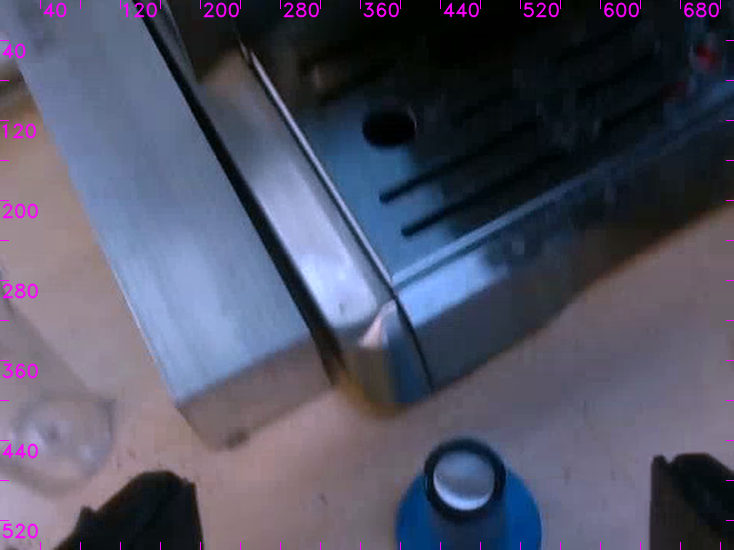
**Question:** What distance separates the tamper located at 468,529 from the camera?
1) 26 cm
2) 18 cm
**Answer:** 1

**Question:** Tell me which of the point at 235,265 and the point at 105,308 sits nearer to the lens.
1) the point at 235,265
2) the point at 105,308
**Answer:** 1

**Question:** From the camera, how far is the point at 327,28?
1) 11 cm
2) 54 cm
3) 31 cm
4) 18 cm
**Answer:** 3

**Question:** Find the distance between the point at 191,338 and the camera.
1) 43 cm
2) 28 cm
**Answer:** 2

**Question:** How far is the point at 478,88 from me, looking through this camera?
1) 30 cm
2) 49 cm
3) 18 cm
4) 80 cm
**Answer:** 1

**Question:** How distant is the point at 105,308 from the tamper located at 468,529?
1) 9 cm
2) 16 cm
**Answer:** 2

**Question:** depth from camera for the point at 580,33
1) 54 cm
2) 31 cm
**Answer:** 2

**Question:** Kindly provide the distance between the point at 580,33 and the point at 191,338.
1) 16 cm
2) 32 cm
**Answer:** 1

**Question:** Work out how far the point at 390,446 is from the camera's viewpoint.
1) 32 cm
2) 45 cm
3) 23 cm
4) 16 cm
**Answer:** 1

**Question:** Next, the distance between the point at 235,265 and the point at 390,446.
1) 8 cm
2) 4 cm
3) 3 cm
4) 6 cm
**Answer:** 1

